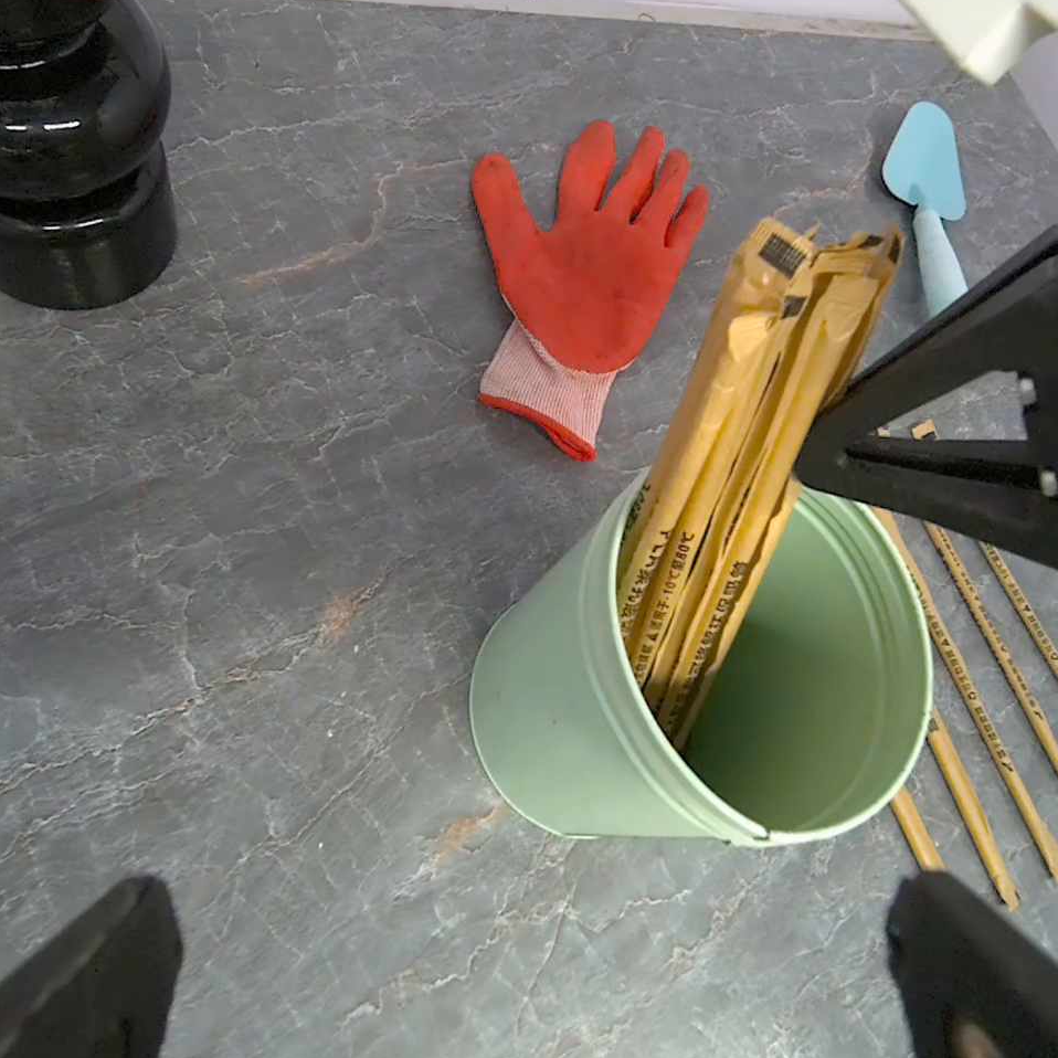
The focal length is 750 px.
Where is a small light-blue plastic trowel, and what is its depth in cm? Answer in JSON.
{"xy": [926, 186], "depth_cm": 55.5}
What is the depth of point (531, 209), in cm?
44.6
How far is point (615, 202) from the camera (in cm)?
45.2
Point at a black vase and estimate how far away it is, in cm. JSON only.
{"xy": [6, 56], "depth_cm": 24.4}
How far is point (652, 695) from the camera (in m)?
0.225
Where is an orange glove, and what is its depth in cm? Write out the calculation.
Pixel: (588, 277)
Endpoints: (485, 232), (661, 314)
Apparent span = √((661 − 485)² + (314 − 232)²) = 194 px
Actual span ≈ 10.9 cm
Distance = focal length × actual span / apparent span = 750 × 10.9 / 194 = 42.1 cm
